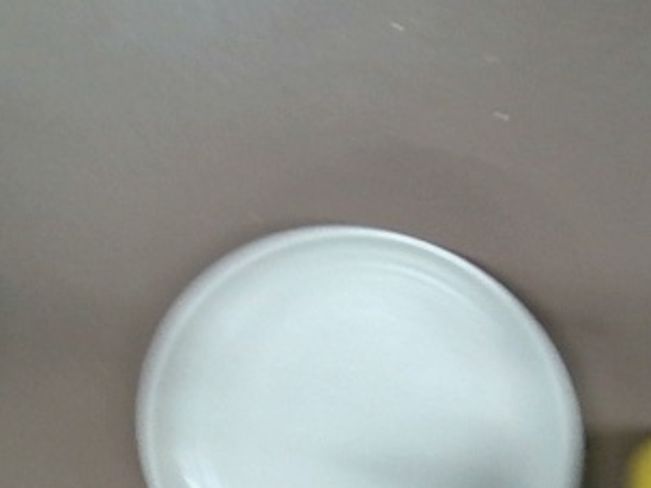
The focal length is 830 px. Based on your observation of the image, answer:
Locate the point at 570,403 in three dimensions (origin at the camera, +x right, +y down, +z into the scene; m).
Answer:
(0.105, 0.068, 0.348)

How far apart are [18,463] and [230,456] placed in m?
0.120

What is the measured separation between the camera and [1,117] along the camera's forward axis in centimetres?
40.5

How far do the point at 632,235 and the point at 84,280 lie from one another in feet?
0.835

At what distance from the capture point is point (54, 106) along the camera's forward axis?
400 mm

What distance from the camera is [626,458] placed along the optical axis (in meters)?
0.366

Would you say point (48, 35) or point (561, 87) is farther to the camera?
point (48, 35)

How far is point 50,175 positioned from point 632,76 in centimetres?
26.5

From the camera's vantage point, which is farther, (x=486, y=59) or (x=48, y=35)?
(x=48, y=35)

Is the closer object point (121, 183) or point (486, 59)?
point (486, 59)

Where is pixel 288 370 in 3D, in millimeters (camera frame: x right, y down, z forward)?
(-17, 60, 385)

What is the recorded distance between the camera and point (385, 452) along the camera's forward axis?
1.251 feet

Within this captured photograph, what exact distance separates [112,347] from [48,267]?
4.9cm

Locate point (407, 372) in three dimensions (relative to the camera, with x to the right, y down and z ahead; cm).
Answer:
(3.7, 5.9, 37.5)

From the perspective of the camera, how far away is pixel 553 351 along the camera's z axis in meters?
0.346

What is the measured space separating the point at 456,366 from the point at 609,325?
7.0 cm

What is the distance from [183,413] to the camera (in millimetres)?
384

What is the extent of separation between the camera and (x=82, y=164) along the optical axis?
40.0 centimetres

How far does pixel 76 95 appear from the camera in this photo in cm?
39.7

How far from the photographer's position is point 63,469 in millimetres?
422

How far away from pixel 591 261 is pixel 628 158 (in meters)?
0.046
